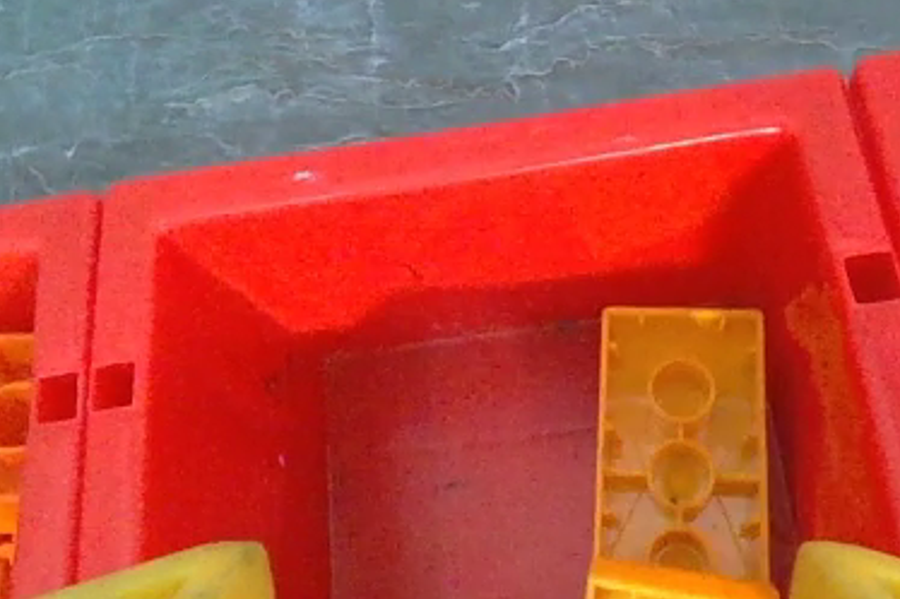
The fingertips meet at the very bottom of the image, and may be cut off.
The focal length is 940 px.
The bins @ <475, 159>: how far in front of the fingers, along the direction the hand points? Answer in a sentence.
Projected onto the approach axis, the distance from the fingertips to the bins @ <475, 159> comes to 0.067 m.

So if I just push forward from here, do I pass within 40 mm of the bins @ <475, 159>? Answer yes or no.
yes

